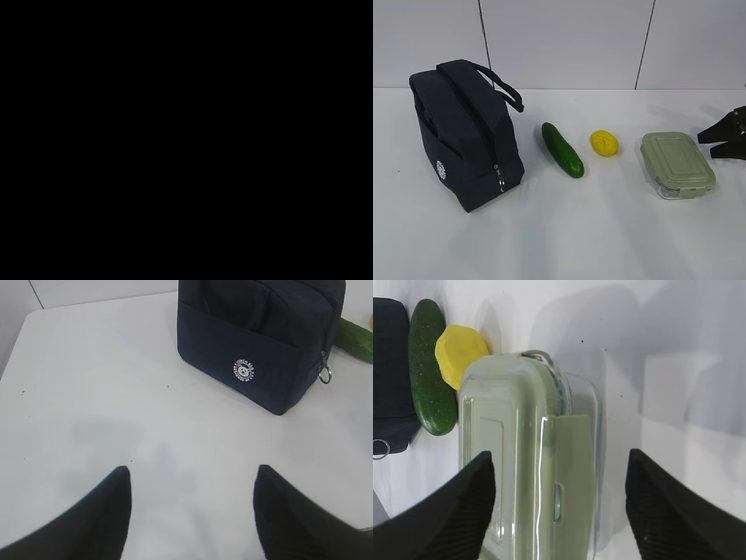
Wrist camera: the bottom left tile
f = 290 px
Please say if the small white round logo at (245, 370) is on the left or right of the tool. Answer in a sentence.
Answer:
With respect to the fingers, the small white round logo at (245, 370) is located on the right.
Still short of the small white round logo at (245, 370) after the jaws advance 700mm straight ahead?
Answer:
no
